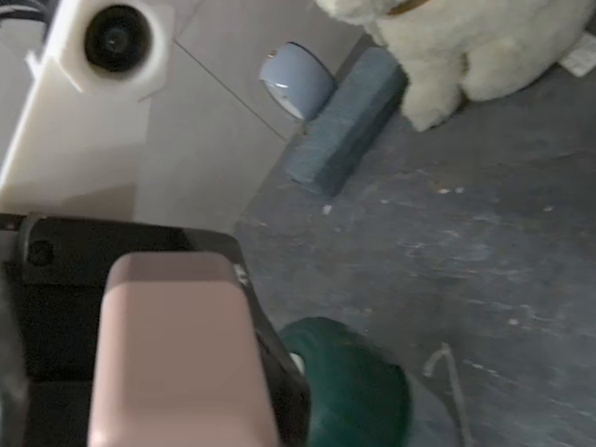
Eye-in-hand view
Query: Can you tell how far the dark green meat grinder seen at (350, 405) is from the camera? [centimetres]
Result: 30.7 centimetres
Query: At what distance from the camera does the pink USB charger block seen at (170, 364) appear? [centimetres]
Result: 7.5 centimetres
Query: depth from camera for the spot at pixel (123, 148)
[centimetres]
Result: 16.2 centimetres
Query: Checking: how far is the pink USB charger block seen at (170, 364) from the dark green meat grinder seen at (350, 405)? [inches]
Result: 9.7 inches
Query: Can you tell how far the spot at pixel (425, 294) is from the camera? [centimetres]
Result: 44.2 centimetres
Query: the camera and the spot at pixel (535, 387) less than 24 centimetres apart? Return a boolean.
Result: False
